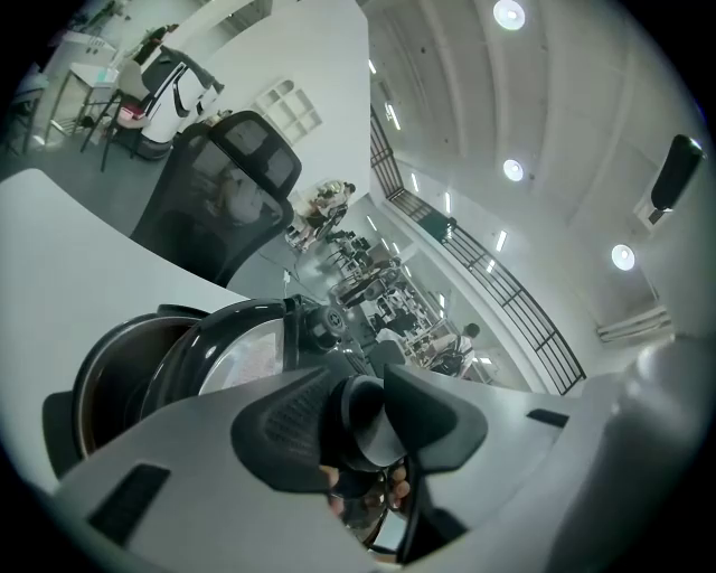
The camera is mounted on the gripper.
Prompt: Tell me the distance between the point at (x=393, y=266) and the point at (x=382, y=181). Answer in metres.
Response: 3.92 m

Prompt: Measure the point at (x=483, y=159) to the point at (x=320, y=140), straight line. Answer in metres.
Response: 5.29 m

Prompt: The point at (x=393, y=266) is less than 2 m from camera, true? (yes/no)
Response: no

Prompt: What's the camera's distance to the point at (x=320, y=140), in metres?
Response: 2.61 m

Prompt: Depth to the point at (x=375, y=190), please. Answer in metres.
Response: 5.79 m

